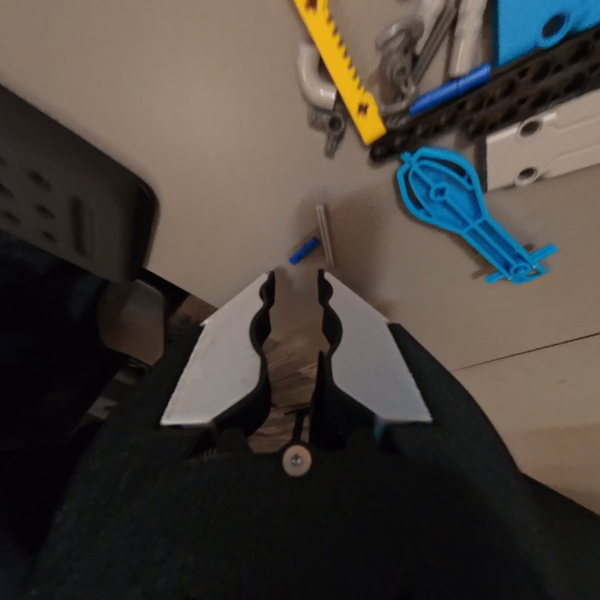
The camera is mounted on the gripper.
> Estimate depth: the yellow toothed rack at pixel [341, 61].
I'd estimate 83 mm.
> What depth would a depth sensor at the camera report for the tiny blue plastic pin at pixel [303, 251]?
148 mm or so.
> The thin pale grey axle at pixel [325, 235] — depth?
Looks like 138 mm.
